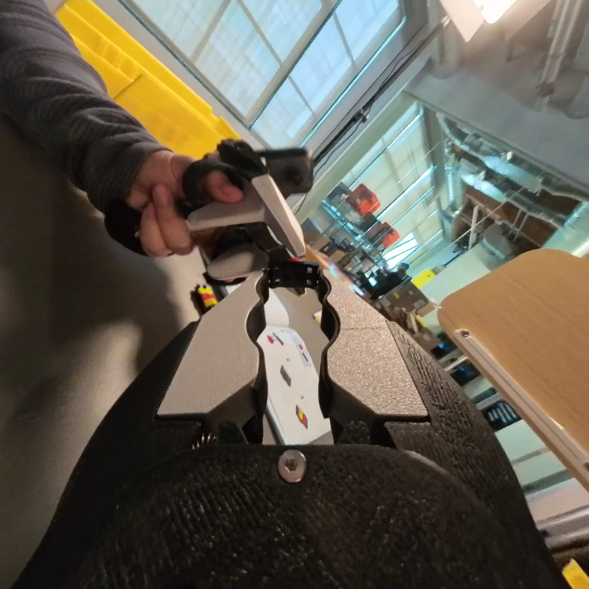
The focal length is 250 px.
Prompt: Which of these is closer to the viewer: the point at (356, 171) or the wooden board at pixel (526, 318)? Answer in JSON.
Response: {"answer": "wooden board at pixel (526, 318)"}

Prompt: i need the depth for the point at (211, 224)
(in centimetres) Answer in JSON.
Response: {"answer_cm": 14.7}

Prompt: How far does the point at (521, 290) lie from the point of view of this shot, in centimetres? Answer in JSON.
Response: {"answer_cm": 41.1}

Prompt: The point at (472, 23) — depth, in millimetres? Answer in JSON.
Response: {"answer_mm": 697}

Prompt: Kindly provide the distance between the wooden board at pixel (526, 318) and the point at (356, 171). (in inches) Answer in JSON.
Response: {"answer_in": 176.3}

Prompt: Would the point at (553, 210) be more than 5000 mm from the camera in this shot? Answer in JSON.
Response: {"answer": false}

